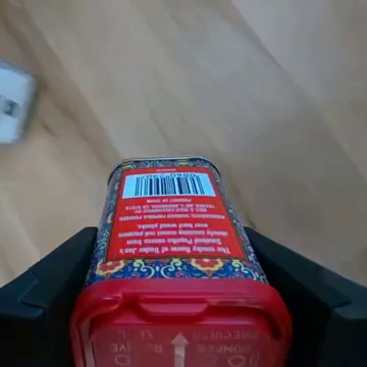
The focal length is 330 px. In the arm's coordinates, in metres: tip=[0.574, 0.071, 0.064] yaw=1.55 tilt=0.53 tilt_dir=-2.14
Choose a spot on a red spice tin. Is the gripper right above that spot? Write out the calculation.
Red spice tin: at (172, 215)
Spot straight below the gripper: (217, 210)
Gap right in the picture: about 0.011 m (as if seen from straight overhead; perspective puts the point's pixel left of the landing spot)
Gap up in the picture: about 0.014 m
Picture right, in the arm's axes = (cos(yaw), sin(yaw)) = (cos(1.55), sin(1.55)) = (0.021, 1.000)
Picture up, in the arm's axes = (-sin(yaw), cos(yaw)) = (-1.000, 0.021)
Move = gap right * picture right + gap up * picture up = 0.011 * (0.021, 1.000) + 0.014 * (-1.000, 0.021) = (-0.014, 0.011) m
New position = tip + move = (0.574, 0.071) + (-0.014, 0.011) = (0.560, 0.082) m
Length of the move = sqrt((-0.014)^2 + 0.011^2) = 0.018 m
Lined up (within 0.02 m)? 0.018 < 0.02, so yes
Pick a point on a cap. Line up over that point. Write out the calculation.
Cap: at (180, 316)
Spot straight below the gripper: (217, 210)
Gap right in the picture: about 0.021 m (as if seen from straight overhead; perspective puts the point's pixel left of the landing spot)
Gap up in the picture: about 0.000 m
Picture right, in the arm's axes = (cos(yaw), sin(yaw)) = (cos(1.55), sin(1.55)) = (0.021, 1.000)
Picture up, in the arm's axes = (-sin(yaw), cos(yaw)) = (-1.000, 0.021)
Move = gap right * picture right + gap up * picture up = 0.021 * (0.021, 1.000) + 0.000 * (-1.000, 0.021) = (0.000, 0.021) m
New position = tip + move = (0.574, 0.071) + (0.000, 0.021) = (0.574, 0.092) m
Length of the move = sqrt(0.000^2 + 0.021^2) = 0.021 m
Lined up before moving (within 0.02 m)? 0.021 >= 0.02, so no
